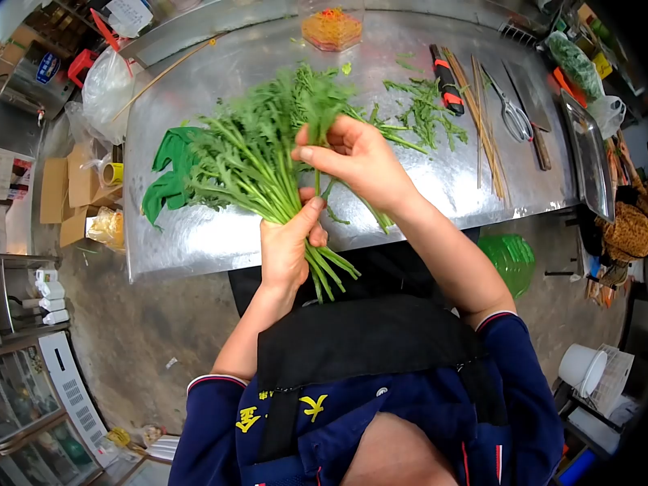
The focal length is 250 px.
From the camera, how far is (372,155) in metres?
0.204

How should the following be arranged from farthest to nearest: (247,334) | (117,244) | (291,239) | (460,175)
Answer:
(117,244)
(460,175)
(247,334)
(291,239)

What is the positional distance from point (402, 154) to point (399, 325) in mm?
307

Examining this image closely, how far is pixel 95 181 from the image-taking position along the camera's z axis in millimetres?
889

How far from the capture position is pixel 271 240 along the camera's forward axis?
10.60 inches

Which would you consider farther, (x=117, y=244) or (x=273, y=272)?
(x=117, y=244)

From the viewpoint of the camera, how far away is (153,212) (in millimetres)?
415

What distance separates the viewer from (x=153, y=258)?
1.360 ft

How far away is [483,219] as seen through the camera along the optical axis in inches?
16.58

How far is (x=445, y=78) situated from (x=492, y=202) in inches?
11.25

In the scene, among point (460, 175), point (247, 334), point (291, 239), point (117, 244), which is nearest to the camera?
point (291, 239)

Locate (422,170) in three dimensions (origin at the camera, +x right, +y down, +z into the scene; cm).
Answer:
(18.1, -12.9, 41.4)

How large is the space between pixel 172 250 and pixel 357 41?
0.610m

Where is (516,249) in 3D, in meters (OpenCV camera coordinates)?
(0.902, 0.028, 0.900)

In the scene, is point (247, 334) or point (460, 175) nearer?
point (247, 334)

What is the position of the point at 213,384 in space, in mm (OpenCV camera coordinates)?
(-129, 172, 243)

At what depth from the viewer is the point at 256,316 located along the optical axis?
0.283m

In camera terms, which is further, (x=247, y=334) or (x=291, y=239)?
(x=247, y=334)

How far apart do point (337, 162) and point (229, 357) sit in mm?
280

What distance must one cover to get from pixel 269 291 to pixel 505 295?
294mm

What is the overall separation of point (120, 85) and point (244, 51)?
0.379m

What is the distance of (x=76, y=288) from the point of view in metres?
1.152

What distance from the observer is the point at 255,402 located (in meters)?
0.191
